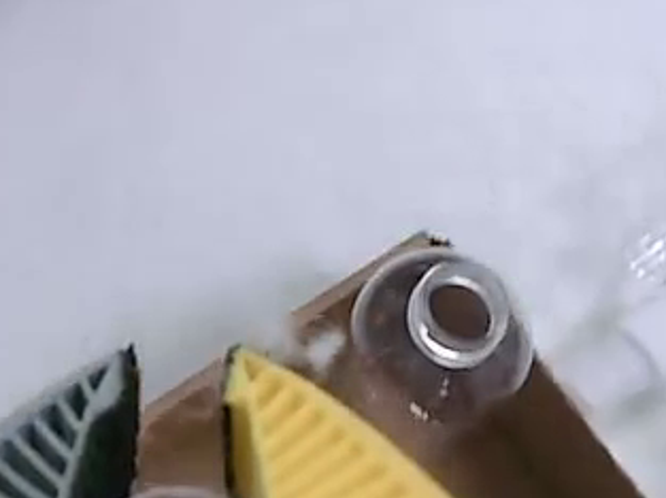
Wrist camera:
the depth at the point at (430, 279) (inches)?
8.4 inches
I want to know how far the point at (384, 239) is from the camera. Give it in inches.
12.4 inches
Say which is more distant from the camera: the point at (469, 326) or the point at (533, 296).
the point at (533, 296)
